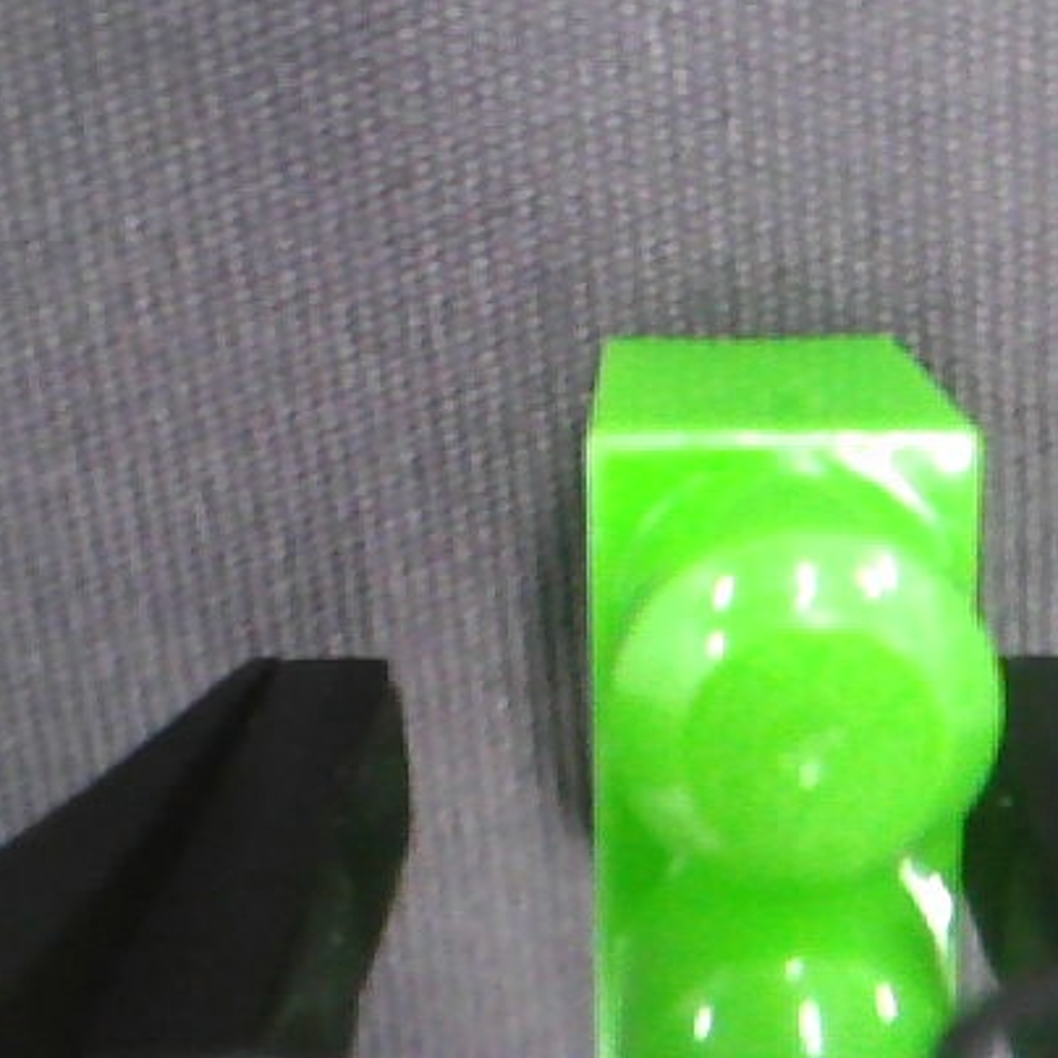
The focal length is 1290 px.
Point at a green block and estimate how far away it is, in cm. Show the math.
Position in the image: (794, 676)
Opposite edges: (594, 700), (1000, 694)
Span in pixels = sqrt((1000 - 594)^2 + (700 - 694)^2) = 406 px
Real span ≈ 2.8 cm
Distance from the camera = focal length * real span / span in pixels = 1290 * 2.8 / 406 = 8.9 cm
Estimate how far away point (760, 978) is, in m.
0.092
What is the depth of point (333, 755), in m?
0.093
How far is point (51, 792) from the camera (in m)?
0.142
